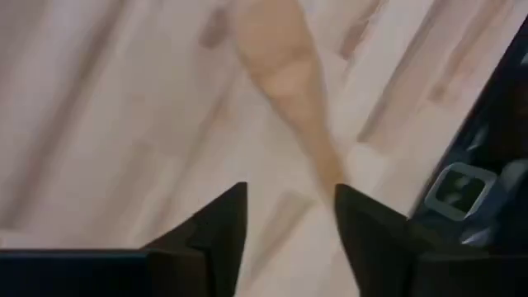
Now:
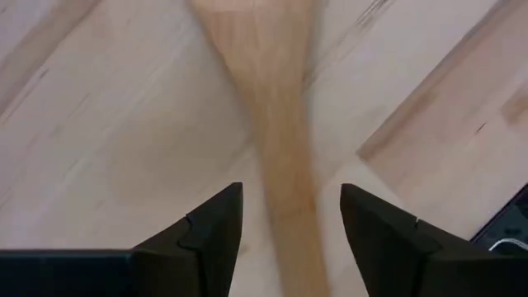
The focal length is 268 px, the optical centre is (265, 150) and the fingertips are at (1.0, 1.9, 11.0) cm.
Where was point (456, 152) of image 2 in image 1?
[412, 124]
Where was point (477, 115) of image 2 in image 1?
[418, 101]
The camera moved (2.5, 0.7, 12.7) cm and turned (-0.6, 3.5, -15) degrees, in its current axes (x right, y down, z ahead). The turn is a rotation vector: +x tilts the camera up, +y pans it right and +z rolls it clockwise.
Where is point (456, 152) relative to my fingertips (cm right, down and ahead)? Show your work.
Same point in image 1: (412, 124)
Lens distortion: small
Corrected for the turn = (412, 124) rotated by (0.6, -3.5, 15) degrees = (394, 158)
Disparity in x = 394 - 456 = -62 px
Pixels from centre = 394 - 265 = 129 px
Depth = (focal length × move right - pixels from centre × move ahead) / disparity = (268 × 2.5 - 129 × 12.7) / (-62) = (670 - 1638.3) / (-62) = -968.3 / (-62) = 15.6 cm
Right of the camera ≈ 11.3 cm
Down from the camera ≈ 0.1 cm
From the fingertips = (right, down, depth) - fingertips = (11.3, 0.1, 15.6) - (1.0, 1.9, 11.0) = (10.3, -1.8, 4.6) cm
Between the fingers? no
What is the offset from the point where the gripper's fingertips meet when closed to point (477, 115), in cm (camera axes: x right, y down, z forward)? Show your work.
Same point in image 1: (418, 101)
Lens distortion: small
Corrected for the turn = (418, 101) rotated by (0.6, -3.5, 15) degrees = (405, 138)
Disparity in x = 405 - 477 = -72 px
Pixels from centre = 405 - 265 = 140 px
Depth = (focal length × move right - pixels from centre × move ahead) / disparity = (268 × 2.5 - 140 × 12.7) / (-72) = (670 - 1778) / (-72) = -1108 / (-72) = 15.4 cm
Right of the camera = (x - centre x) × depth / focal length = (477 - 265) × 15.4 / 268 = 12.2 cm
Down from the camera = (y - centre y) × depth / focal length = (115 - 150) × 15.4 / 268 = -2.0 cm
From the fingertips = (right, down, depth) - fingertips = (12.2, -2.0, 15.4) - (1.0, 1.9, 11.0) = (11.2, -3.9, 4.4) cm
Between the fingers? no
